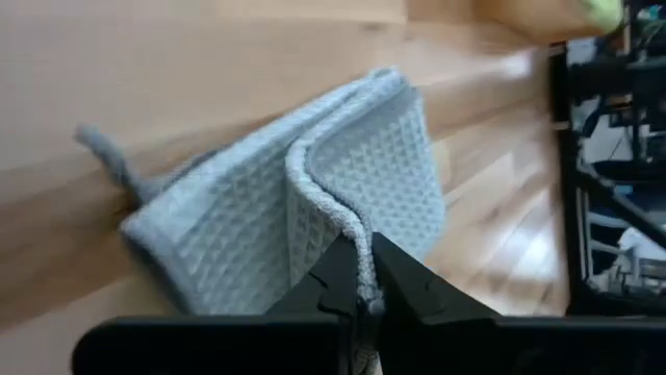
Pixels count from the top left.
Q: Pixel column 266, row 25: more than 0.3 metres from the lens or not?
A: Nope.
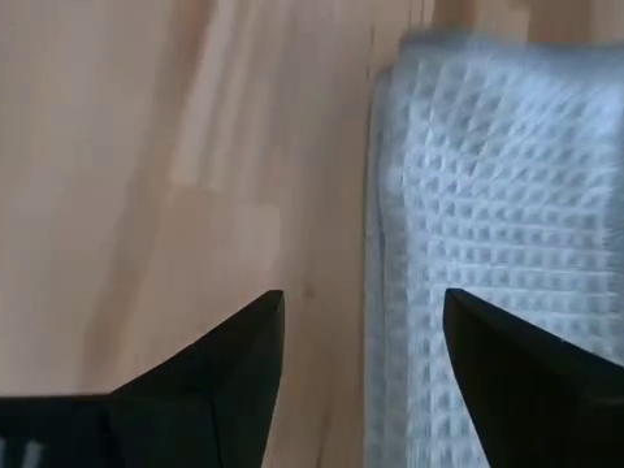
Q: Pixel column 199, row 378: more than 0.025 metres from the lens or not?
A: Yep.
